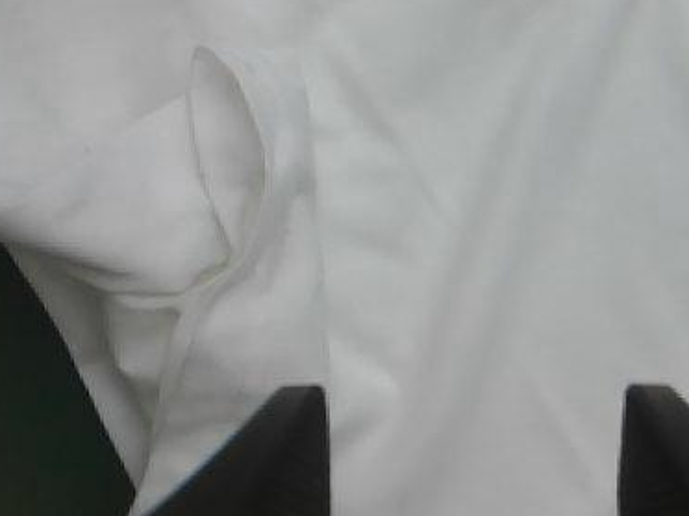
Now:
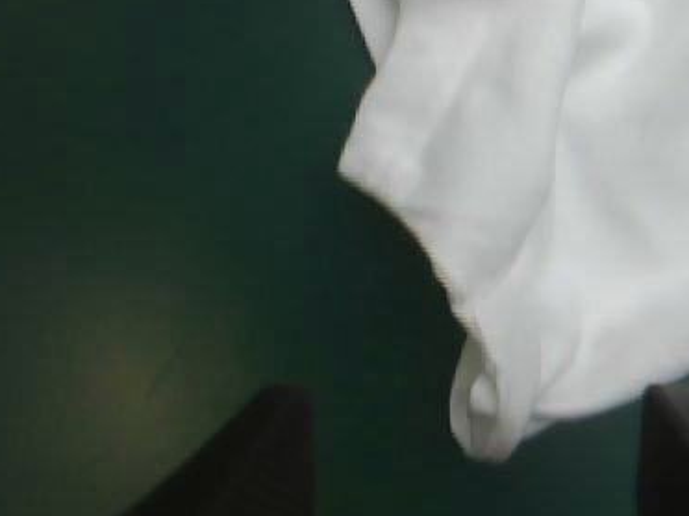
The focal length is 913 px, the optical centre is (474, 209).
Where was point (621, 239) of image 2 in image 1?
out of view
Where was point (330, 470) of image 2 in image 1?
out of view
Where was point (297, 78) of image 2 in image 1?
[46, 499]
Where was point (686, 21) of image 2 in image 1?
[429, 396]
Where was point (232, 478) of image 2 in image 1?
on the gripper
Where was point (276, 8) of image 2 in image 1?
[20, 429]
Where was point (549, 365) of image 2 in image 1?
out of view
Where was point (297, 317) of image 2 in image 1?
out of view
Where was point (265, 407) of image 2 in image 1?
on the gripper
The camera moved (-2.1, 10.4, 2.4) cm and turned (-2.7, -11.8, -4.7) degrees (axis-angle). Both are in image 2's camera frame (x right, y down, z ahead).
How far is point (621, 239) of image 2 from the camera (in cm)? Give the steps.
In image 1: out of view, so can't triangulate
Depth by eye ≈ 26.9 cm
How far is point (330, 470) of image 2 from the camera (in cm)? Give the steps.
In image 1: out of view, so can't triangulate
Depth by eye ≈ 27.4 cm
